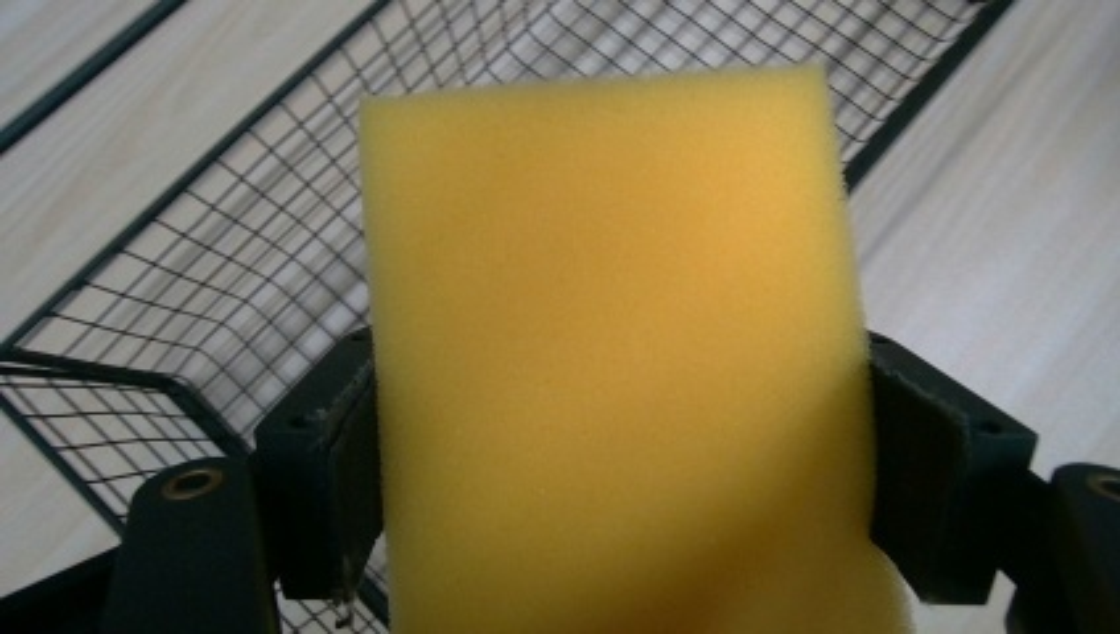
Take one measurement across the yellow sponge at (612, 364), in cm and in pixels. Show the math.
True size ≈ 6.9 cm
Edges: (378, 379), (865, 348)
Apparent size = sqrt((865 - 378)^2 + (379 - 348)^2) = 488 px
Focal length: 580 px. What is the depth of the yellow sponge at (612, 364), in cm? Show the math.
Distance from the camera = focal length * true size / apparent size = 580 * 6.9 / 488 = 8.2 cm
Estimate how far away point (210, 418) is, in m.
0.228
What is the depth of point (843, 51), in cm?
25.2
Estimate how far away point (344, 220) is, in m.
0.241
